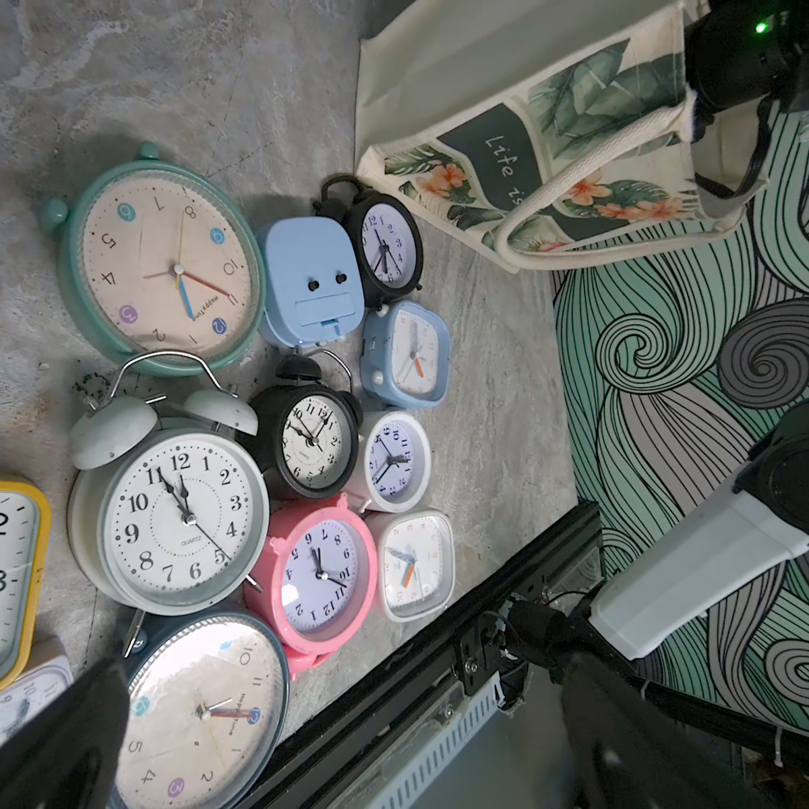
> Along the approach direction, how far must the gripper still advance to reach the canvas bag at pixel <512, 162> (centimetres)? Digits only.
36.8
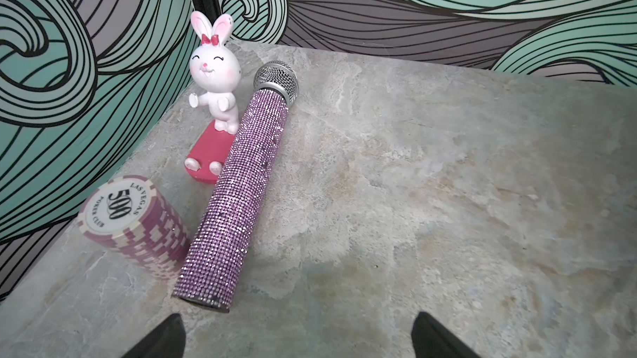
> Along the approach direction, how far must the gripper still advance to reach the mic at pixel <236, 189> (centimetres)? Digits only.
9.7
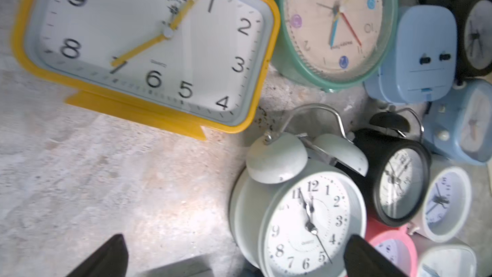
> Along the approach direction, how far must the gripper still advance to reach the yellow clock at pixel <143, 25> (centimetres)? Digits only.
9.6
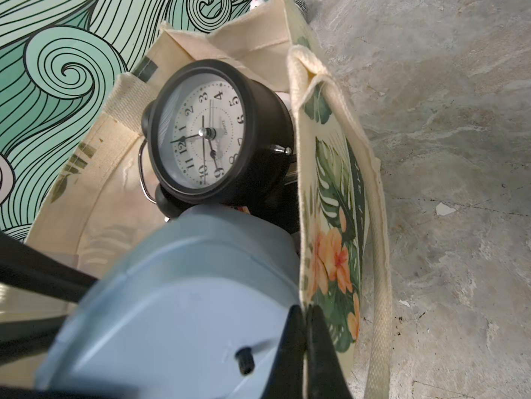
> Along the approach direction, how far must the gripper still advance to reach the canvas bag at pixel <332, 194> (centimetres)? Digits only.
4.8
